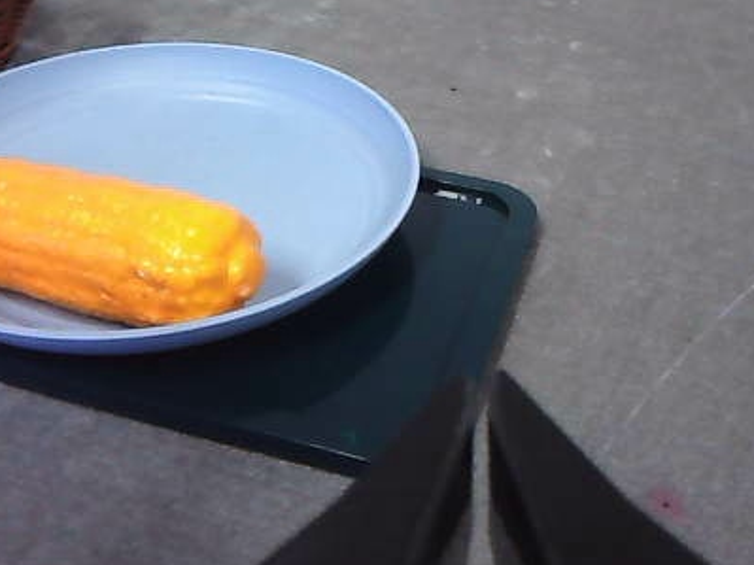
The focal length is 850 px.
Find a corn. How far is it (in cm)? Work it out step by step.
Location: (106, 246)
Edges: (62, 304), (89, 174)
Size in pixels = sqrt((89 - 62)**2 + (304 - 174)**2) = 133 px
Real size ~ 4.3 cm
Depth = focal length * real size / size in pixels = 850 * 4.3 / 133 = 27.5 cm
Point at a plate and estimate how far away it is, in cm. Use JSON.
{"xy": [269, 133], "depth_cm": 38.9}
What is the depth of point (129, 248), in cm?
26.0
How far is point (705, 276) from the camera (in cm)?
35.1
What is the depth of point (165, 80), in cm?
40.5
